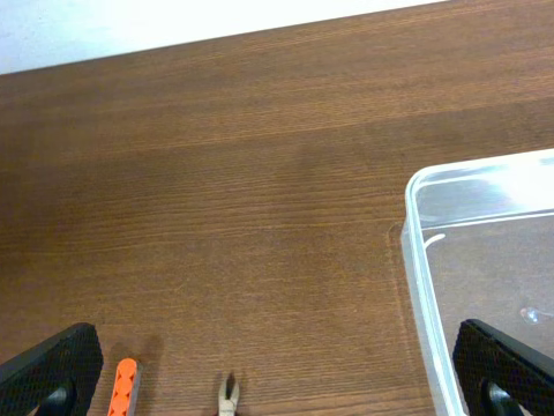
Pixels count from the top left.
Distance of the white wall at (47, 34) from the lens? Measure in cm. I'd estimate 43.7 centimeters.
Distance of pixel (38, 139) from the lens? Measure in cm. I'd estimate 43.5 centimeters.
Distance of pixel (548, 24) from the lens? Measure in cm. I'd estimate 38.8 centimeters.
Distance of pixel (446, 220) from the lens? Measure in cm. I'd estimate 31.4 centimeters.
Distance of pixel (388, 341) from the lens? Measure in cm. I'd estimate 29.8 centimeters.
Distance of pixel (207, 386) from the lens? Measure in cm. I'd estimate 30.6 centimeters.
